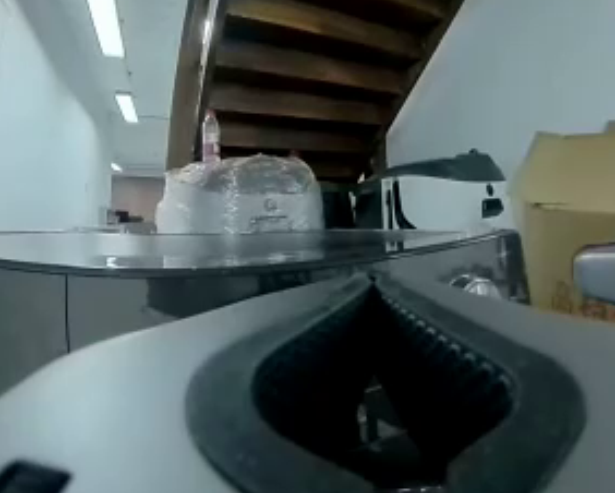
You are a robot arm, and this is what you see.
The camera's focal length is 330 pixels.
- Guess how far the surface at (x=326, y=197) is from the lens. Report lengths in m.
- around 2.001 m
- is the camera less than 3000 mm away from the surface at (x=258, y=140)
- yes
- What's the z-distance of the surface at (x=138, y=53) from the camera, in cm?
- around 278.6 cm
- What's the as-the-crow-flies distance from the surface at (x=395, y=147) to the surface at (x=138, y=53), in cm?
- around 270.6 cm
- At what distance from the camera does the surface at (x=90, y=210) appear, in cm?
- around 406.2 cm
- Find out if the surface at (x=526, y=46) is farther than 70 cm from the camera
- yes
